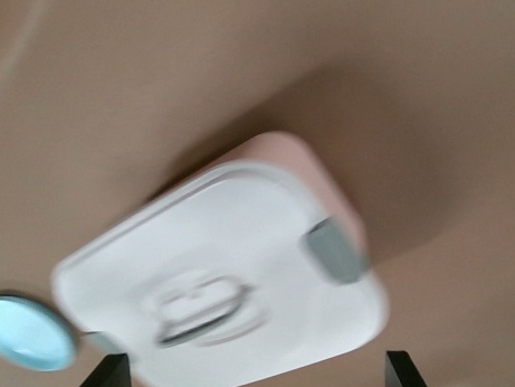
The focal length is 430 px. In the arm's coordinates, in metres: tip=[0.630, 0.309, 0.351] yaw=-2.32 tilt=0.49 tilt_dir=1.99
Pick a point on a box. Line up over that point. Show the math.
Box: pixel (221, 280)
Spot straight below the gripper: (340, 85)
Error right in the picture ≈ -0.093 m
Error up in the picture ≈ -0.152 m
Picture right, in the arm's axes = (cos(yaw), sin(yaw)) = (cos(-2.32), sin(-2.32)) = (-0.681, -0.732)
Picture up, in the arm's axes = (-sin(yaw), cos(yaw)) = (0.732, -0.681)
Move = error right × picture right + error up × picture up = -0.093 × (-0.681, -0.732) + (-0.152) × (0.732, -0.681) = (-0.048, 0.172) m
New position = tip + move = (0.630, 0.309) + (-0.048, 0.172) = (0.582, 0.481) m
Length of the move = √((-0.048)² + 0.172²) = 0.179 m
Lined up to begin with (within 0.02 m)? 0.179 ≥ 0.02, so no
